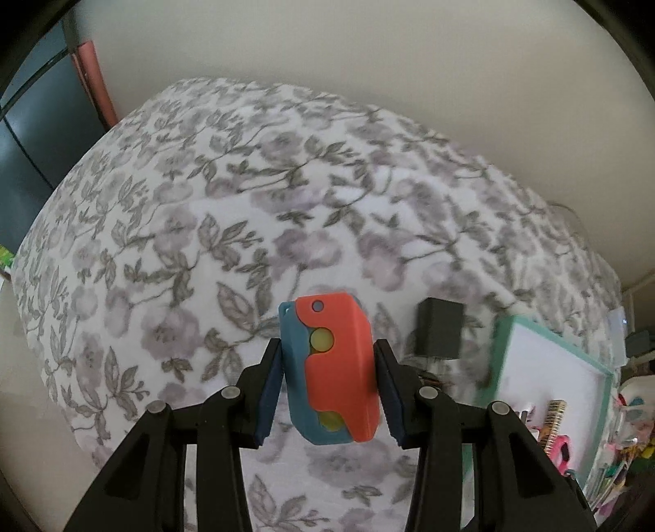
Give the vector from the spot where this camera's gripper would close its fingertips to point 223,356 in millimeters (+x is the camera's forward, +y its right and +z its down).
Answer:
(77, -93, 33)

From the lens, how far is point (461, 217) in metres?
0.281

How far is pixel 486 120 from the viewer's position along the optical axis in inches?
12.04

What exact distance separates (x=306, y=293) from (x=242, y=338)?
7.2cm

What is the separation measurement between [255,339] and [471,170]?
0.386 meters

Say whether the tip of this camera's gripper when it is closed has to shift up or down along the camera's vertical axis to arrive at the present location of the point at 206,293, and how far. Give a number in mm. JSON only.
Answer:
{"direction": "up", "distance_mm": 23}

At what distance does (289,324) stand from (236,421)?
51mm

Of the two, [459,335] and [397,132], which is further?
[397,132]

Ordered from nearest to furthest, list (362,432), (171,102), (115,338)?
(362,432), (115,338), (171,102)

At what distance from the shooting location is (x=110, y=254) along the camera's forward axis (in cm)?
23.9

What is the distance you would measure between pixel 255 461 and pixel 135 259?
257mm

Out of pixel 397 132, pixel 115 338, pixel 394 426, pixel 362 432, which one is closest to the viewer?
pixel 394 426

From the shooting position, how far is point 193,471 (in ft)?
0.526

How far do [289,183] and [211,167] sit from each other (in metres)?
0.122

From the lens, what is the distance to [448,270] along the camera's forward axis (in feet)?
0.811

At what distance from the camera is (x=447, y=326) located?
202 millimetres

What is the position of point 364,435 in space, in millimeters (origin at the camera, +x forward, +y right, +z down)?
(96, 17, 68)

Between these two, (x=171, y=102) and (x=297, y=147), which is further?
(x=171, y=102)

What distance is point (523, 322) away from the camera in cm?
20.6

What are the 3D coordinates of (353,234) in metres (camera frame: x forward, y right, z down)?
(0.262, 0.029, -0.050)

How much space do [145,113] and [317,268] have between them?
0.596 m

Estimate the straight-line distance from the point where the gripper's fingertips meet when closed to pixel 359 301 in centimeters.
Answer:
11.0

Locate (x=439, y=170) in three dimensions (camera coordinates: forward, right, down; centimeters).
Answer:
(31.4, 16.5, -16.2)

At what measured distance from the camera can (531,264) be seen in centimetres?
26.2

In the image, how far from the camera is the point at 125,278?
0.229m

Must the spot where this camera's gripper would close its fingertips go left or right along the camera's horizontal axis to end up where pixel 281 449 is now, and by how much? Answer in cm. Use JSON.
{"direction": "left", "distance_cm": 3.9}

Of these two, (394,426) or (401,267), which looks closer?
(394,426)
